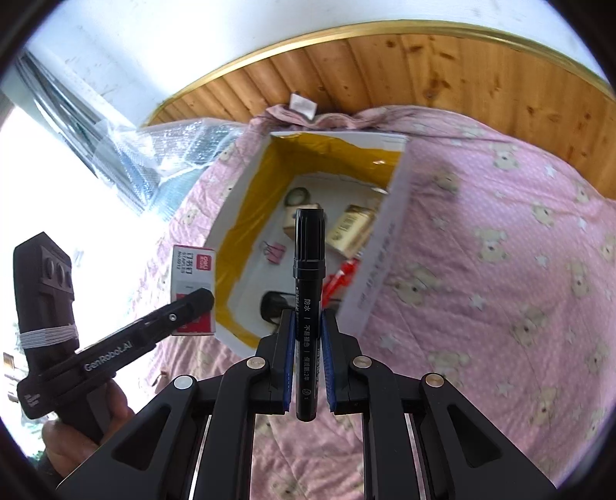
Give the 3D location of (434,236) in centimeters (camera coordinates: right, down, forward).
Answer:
(18.6, -2.7, 30.3)

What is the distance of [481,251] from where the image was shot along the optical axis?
0.26m

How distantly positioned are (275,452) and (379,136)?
466 mm

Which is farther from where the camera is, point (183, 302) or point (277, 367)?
point (183, 302)

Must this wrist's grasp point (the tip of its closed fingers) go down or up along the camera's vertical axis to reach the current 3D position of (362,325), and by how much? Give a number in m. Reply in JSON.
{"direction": "down", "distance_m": 0.048}

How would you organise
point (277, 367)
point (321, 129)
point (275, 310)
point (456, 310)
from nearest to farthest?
point (277, 367) → point (456, 310) → point (275, 310) → point (321, 129)

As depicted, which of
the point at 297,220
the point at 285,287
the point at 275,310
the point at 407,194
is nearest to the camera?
the point at 297,220

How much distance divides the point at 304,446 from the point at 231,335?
7.54 inches

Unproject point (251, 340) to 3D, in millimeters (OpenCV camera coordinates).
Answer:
(-69, 111, 288)

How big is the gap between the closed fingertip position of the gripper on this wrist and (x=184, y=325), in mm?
92

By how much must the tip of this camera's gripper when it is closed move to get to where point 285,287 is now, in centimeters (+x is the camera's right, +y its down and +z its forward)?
(-3.2, 1.4, 24.2)

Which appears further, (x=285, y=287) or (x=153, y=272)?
(x=153, y=272)

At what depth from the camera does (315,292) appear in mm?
114

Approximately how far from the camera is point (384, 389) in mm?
63

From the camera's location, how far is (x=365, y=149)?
30.1 cm

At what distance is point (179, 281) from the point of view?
0.514 ft

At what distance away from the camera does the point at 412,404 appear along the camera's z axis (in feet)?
0.20

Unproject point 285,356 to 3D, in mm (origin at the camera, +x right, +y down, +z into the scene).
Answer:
(-7, 39, 85)

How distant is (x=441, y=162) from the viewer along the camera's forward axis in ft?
1.08

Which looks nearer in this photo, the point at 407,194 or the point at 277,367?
the point at 277,367

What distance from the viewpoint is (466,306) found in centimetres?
24.8

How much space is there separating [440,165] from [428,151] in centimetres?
3.5

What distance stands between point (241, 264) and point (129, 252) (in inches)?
25.81

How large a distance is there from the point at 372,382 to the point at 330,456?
28.4cm

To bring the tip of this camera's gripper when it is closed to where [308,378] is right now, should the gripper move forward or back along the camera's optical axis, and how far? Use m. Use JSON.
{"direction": "back", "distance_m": 0.020}

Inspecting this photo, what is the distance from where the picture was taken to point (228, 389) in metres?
0.06

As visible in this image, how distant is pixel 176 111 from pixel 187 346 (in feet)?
2.80
